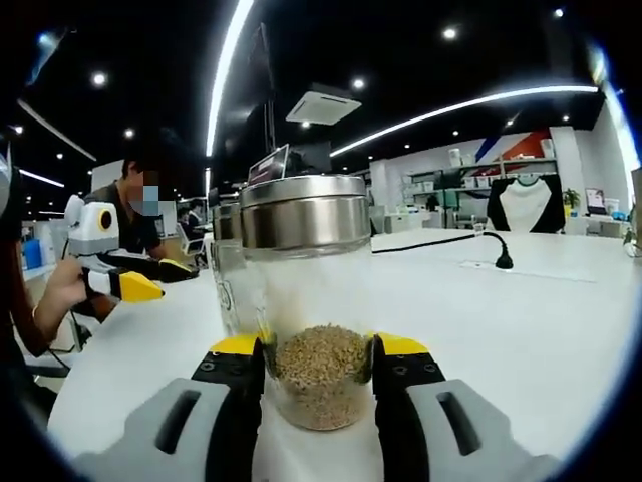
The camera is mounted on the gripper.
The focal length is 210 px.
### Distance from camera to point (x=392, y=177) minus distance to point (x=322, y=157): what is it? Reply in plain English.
3.26 m more distance.

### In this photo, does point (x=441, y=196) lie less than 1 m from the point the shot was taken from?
Nope.

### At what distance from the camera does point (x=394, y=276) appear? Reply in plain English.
About 0.33 m.

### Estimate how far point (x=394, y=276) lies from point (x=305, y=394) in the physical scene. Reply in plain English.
That's roughly 0.29 m.

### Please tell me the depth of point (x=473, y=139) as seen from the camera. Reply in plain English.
That's 3.66 m.

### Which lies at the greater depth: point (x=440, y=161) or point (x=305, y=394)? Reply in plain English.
Point (x=440, y=161), I'd say.

